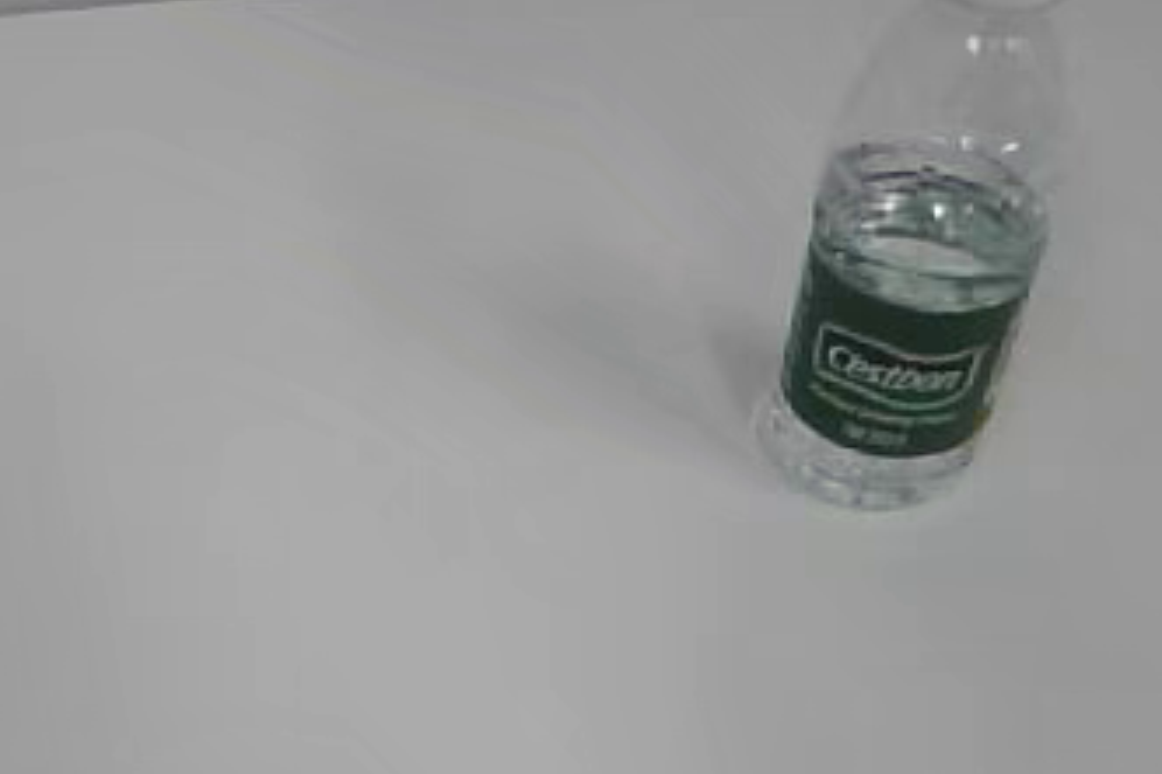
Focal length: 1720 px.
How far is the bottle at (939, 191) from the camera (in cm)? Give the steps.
Physical span ≈ 5.8 cm
Edges: (826, 158), (1045, 222)
Apparent span = √((1045 − 826)² + (222 − 158)²) = 228 px
Depth = focal length × physical span / apparent span = 1720 × 5.8 / 228 = 43.8 cm
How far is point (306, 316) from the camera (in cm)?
57.6
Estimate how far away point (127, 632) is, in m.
0.485
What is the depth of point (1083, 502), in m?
0.504
